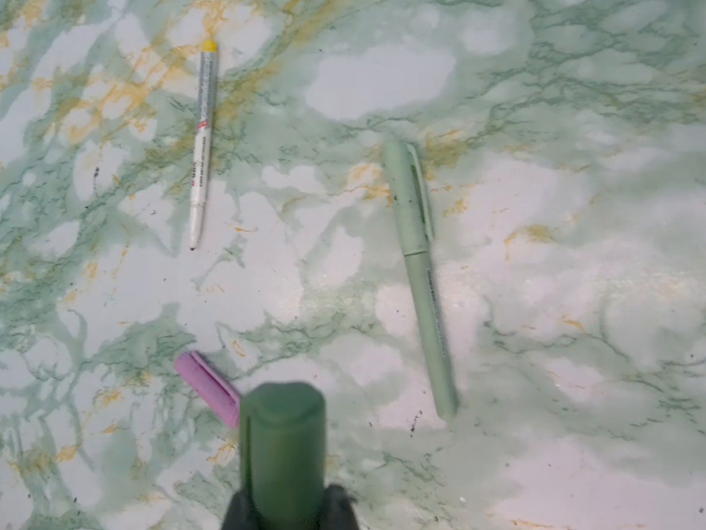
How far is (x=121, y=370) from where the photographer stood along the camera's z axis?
34.9 centimetres

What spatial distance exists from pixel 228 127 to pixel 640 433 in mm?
264

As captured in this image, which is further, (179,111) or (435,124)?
(179,111)

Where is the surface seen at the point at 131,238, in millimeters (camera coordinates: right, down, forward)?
(-164, -19, 343)

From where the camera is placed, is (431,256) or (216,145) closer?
(431,256)

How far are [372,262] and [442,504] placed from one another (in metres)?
0.122

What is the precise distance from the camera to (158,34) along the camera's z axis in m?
0.328

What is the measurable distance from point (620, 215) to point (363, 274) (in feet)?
0.399

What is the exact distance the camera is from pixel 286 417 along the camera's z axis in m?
0.081

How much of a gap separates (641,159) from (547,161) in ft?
0.118

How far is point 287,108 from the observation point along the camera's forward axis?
0.963ft

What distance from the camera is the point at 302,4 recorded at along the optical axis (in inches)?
11.32

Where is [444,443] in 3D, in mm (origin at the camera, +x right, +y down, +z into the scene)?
(45, 86, 269)

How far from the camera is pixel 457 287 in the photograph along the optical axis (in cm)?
26.3

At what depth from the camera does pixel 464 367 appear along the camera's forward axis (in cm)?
26.3

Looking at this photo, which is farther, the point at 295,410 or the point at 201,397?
the point at 201,397

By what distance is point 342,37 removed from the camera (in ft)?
0.916
